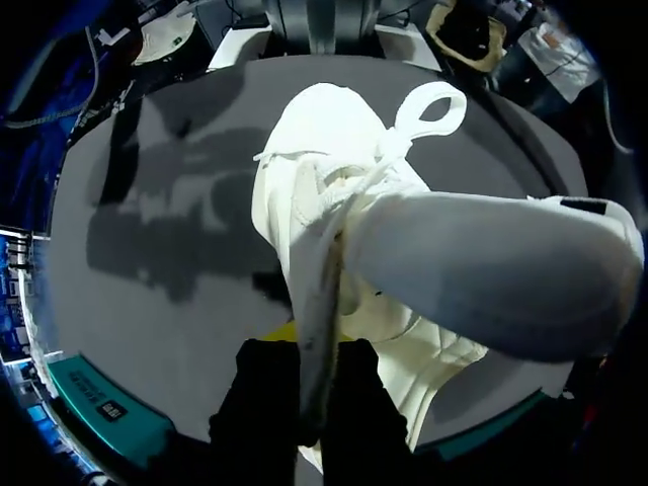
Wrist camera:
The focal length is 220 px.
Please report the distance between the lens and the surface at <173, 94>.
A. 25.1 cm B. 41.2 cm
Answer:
A
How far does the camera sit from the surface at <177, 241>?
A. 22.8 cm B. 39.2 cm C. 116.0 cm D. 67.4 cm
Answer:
A
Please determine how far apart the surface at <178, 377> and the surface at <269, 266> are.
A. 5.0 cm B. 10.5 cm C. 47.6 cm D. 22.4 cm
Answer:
D
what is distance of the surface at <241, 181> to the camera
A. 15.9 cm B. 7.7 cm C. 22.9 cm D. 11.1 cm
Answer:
C
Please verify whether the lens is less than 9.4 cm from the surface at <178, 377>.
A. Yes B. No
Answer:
B
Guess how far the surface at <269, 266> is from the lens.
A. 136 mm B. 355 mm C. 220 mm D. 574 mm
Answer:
C
